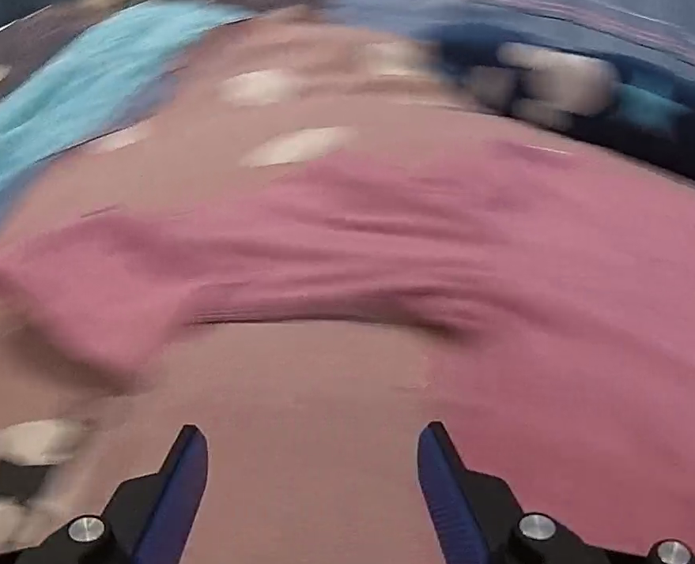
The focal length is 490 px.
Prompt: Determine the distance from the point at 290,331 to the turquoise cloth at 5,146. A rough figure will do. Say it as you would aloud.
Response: Thirty-six centimetres.

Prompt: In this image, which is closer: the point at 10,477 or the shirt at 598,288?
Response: The point at 10,477.

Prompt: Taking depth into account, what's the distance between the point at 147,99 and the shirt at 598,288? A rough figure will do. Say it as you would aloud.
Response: Forty-six centimetres.

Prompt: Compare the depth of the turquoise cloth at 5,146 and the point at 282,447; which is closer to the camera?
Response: The point at 282,447.

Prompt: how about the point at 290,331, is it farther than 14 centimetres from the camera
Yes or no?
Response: Yes.

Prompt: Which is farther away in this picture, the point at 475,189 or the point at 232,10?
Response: The point at 232,10.

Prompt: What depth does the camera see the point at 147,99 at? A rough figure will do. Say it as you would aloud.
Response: Forty-seven centimetres.

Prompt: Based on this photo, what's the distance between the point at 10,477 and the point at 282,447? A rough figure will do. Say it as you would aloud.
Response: Twelve centimetres.

